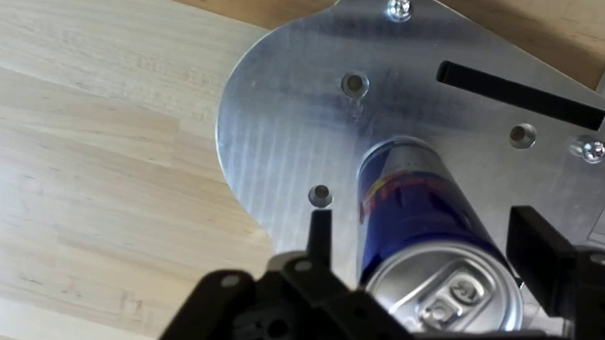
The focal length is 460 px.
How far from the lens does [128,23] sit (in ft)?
0.922

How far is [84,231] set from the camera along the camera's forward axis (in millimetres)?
323

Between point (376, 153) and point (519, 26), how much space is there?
0.366 feet

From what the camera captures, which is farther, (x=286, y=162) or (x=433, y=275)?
(x=286, y=162)

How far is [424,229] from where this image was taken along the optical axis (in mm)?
150

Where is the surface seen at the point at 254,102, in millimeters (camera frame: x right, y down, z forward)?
(-28, -39, 268)

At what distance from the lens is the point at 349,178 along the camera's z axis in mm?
277

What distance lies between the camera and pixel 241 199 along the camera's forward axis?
28.5 centimetres

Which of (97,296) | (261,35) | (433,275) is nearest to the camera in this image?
(433,275)

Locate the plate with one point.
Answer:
(455, 126)

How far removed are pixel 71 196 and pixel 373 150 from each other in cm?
20.4

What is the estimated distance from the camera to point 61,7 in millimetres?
282

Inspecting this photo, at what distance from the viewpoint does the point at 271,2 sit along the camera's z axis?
0.883 feet

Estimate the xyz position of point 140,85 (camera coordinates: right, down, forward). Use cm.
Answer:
(-9.9, -5.1, 29.1)

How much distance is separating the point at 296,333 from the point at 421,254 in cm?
4.9

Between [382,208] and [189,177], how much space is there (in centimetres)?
16.1

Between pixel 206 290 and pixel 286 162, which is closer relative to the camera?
pixel 206 290

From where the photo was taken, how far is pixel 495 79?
25.4 centimetres
